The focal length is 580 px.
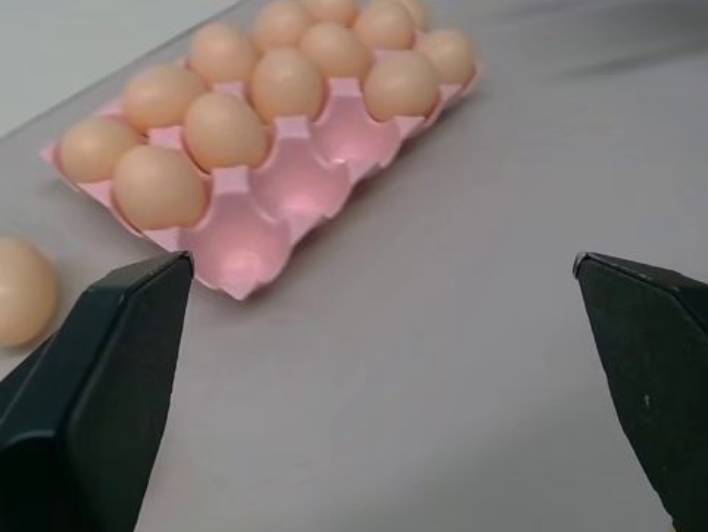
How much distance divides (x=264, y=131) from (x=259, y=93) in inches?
0.96

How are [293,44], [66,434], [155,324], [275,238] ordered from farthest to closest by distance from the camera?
[293,44]
[275,238]
[155,324]
[66,434]

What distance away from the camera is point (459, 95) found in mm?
339

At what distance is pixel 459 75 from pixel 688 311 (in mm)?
288

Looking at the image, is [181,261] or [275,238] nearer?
[181,261]

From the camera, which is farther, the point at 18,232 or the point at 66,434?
the point at 18,232

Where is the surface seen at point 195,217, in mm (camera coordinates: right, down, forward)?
(-72, -22, 258)

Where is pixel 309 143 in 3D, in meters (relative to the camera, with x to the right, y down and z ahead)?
(-0.022, -0.060, 0.284)

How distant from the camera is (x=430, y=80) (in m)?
0.31

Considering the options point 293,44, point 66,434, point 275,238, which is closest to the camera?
point 66,434

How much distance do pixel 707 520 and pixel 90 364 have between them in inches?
2.95

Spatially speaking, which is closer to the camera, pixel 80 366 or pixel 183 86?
pixel 80 366

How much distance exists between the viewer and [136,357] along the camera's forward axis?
7.4 centimetres

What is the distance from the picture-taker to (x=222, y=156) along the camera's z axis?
0.27 m

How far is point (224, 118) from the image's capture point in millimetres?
270

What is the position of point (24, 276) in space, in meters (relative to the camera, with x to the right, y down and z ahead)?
(-0.132, 0.004, 0.225)

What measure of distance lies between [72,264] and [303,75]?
0.482 ft

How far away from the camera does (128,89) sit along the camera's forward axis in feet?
0.91

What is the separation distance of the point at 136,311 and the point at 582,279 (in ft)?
0.25

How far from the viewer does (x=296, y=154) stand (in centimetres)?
28.2

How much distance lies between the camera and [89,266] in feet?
0.85

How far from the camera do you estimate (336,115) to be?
0.30 metres

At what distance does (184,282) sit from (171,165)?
16.9 cm
